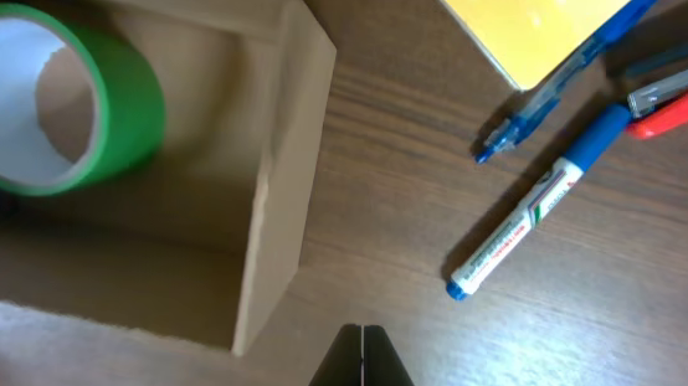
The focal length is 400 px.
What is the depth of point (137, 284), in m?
0.193
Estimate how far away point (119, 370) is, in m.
0.276
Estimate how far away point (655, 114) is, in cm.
20.8
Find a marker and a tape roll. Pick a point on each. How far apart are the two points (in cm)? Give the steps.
Marker: pixel (554, 185), depth ≈ 22.0 cm
Tape roll: pixel (67, 113), depth ≈ 24.5 cm
Difference across the image ≈ 29.0 cm
Depth difference = 24.5 − 22.0 = 2.5 cm
Straight-line distance = √(difference across the image² + depth difference²) = √(29.0² + 2.5²) = 29.1 cm
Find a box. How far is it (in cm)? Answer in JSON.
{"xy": [157, 252], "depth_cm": 23.6}
